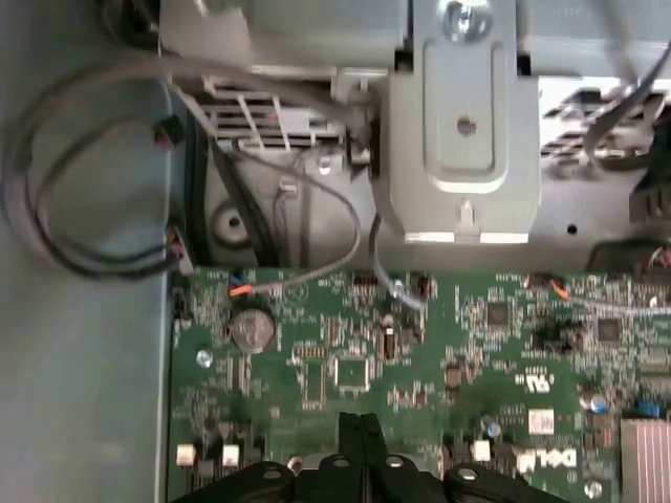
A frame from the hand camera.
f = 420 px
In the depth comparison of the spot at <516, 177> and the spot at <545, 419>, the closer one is the spot at <516, 177>.
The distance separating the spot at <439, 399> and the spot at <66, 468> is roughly 15.7 centimetres.
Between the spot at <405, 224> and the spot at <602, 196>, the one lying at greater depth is the spot at <602, 196>.
